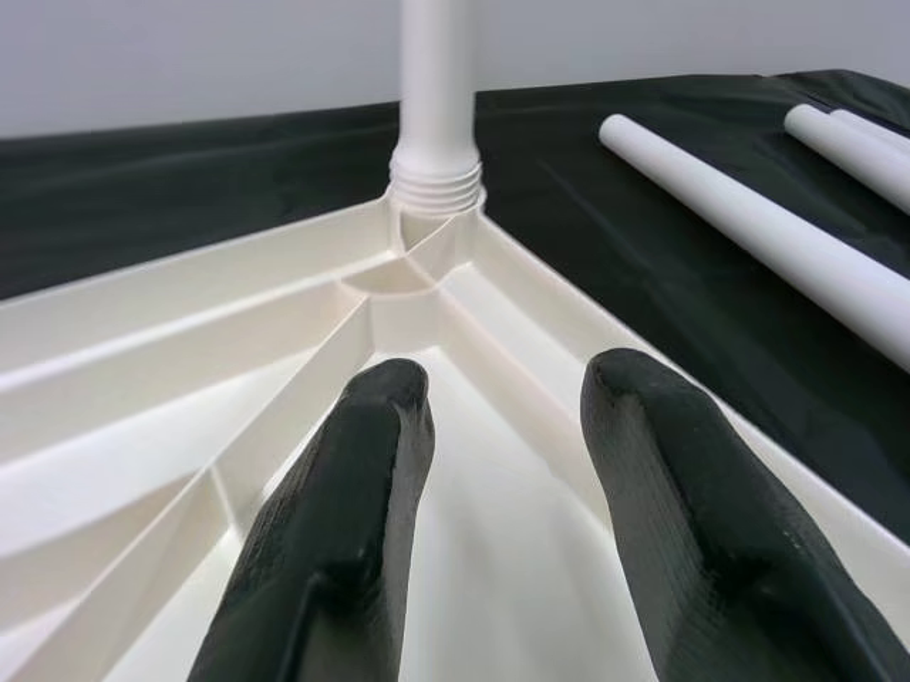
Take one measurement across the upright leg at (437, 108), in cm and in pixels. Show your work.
Real span ≈ 3.4 cm
Edge pixels: (400, 108), (474, 108)
Span in pixels = 474 - 400 = 74 px
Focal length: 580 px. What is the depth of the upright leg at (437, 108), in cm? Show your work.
Depth = focal length * real span / span in pixels = 580 * 3.4 / 74 = 26.6 cm
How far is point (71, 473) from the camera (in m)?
0.20
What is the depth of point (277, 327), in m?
0.25
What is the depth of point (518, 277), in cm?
28.3
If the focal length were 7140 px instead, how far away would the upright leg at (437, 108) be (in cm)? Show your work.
Depth = focal length * real span / span in pixels = 7140 * 3.4 / 74 = 328.1 cm
